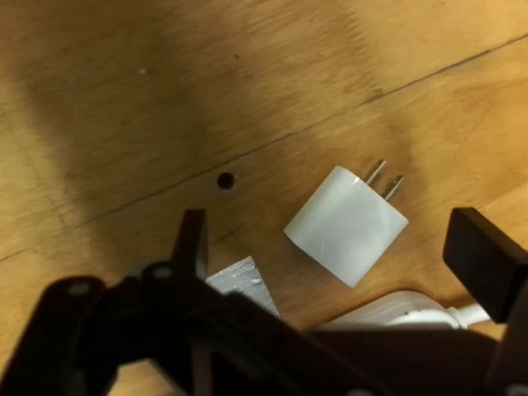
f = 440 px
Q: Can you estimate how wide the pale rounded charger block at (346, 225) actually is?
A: approximately 4.9 centimetres
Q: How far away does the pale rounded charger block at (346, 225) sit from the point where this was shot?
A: approximately 22.5 centimetres
